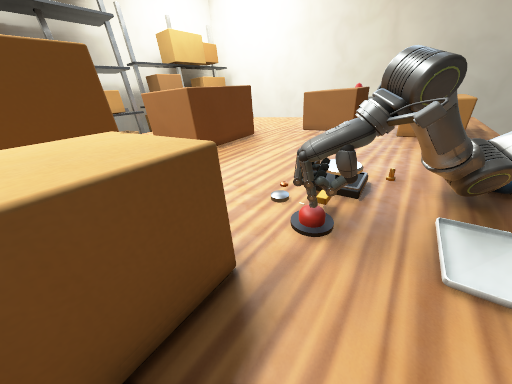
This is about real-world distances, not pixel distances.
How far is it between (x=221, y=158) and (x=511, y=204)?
919 millimetres

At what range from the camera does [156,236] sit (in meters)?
0.20

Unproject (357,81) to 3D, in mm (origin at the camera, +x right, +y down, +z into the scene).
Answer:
(1491, -1623, 2876)

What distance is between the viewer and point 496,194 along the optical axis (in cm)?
48.5

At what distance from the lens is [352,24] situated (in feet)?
8.71

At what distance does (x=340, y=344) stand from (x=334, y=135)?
28.9 cm

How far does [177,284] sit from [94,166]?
0.16 meters

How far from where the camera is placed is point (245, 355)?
0.741ft

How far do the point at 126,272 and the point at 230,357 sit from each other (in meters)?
0.15

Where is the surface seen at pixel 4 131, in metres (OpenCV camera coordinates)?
(-0.564, -0.136, 0.439)

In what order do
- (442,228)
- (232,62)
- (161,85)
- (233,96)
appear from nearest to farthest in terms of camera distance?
1. (442,228)
2. (233,96)
3. (161,85)
4. (232,62)

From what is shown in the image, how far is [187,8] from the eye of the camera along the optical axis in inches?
135.59

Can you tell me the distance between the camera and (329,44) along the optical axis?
2.89m

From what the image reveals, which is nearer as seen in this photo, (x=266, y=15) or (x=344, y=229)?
(x=344, y=229)

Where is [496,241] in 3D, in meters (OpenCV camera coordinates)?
(0.425, 0.087, 0.346)

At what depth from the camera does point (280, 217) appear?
46.7 cm

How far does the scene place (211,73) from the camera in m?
4.12

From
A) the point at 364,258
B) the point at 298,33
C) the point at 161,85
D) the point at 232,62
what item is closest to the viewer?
the point at 364,258

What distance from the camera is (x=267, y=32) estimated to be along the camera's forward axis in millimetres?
3328

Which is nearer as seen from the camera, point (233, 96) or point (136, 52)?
point (233, 96)

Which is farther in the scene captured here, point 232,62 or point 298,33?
point 232,62

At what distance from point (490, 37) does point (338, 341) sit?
349.6 centimetres

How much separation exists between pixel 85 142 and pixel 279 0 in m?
4.03
